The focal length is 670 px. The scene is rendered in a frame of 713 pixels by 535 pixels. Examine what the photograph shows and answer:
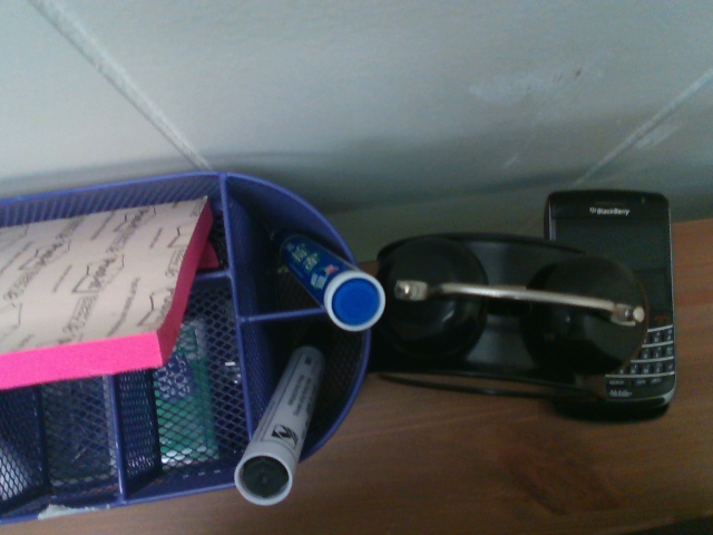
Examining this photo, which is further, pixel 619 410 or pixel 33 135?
pixel 619 410

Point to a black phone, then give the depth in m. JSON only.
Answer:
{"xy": [655, 268], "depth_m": 0.325}

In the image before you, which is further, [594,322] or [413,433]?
[413,433]

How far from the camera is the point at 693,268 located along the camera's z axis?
1.111 ft

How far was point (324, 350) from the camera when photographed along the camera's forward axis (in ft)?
0.978

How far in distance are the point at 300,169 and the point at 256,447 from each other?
0.372ft

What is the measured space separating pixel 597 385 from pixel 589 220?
107 millimetres

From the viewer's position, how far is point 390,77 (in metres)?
0.198

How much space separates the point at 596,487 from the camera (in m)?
0.329

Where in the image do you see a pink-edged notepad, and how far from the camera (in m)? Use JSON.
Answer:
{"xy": [88, 295], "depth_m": 0.207}

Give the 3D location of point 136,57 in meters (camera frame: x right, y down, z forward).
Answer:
(-0.054, -0.050, 0.166)

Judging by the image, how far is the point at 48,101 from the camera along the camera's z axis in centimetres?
18.3

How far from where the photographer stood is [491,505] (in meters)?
0.328

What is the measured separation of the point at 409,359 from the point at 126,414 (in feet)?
0.334

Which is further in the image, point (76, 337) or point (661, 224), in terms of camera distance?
point (661, 224)

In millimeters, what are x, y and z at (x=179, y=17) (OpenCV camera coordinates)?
(-40, -54, 152)

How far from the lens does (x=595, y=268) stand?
228 millimetres

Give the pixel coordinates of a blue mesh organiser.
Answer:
[136, 406]

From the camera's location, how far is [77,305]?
203mm

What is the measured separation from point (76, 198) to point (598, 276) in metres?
0.186
